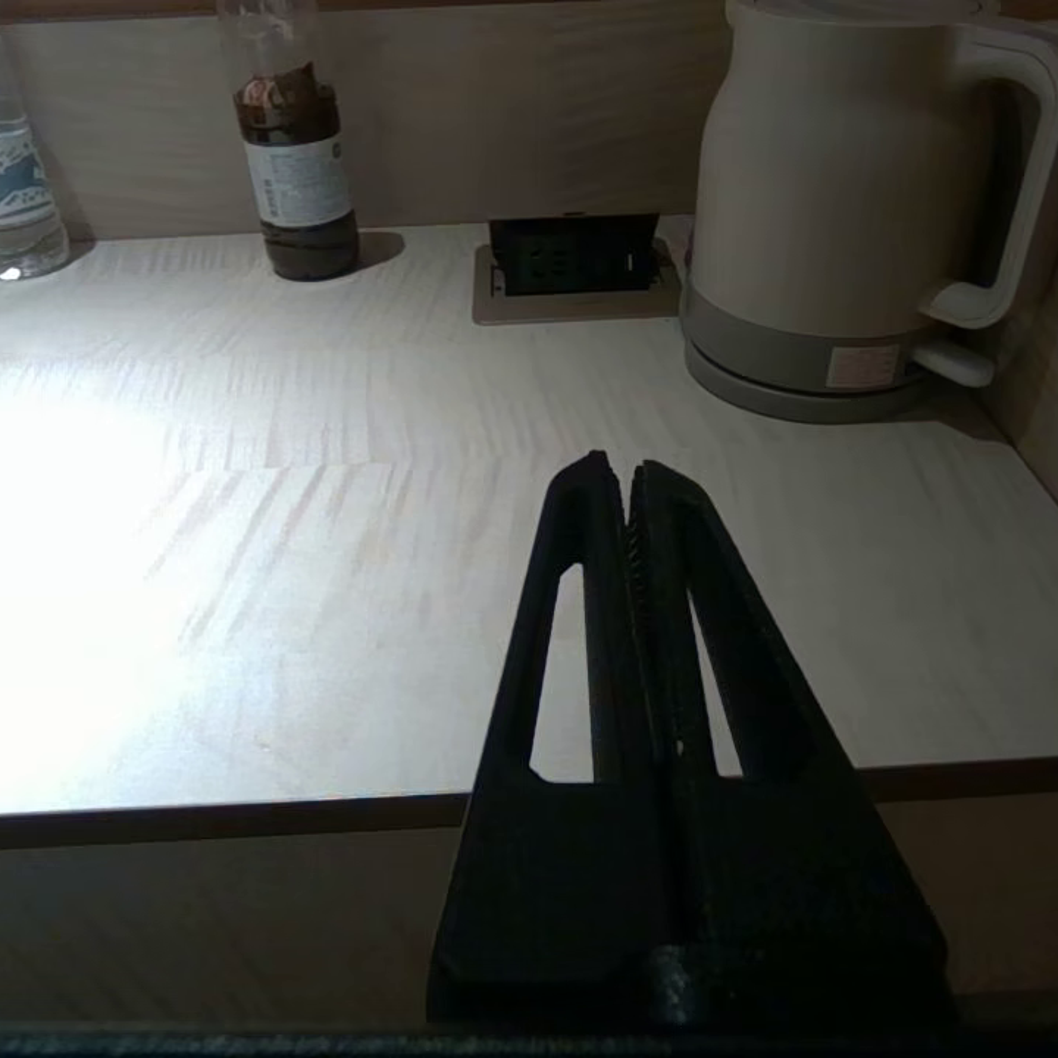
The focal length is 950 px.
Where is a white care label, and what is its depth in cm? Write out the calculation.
Position in the image: (301, 196)
Edge pixels: (254, 188), (344, 174)
Apparent span = sqrt((344 - 254)^2 + (188 - 174)^2) = 91 px
Physical span ≈ 5.9 cm
Depth = focal length * physical span / apparent span = 950 * 5.9 / 91 = 61.6 cm
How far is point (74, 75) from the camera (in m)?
0.65
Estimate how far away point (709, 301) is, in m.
0.50
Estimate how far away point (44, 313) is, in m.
0.62
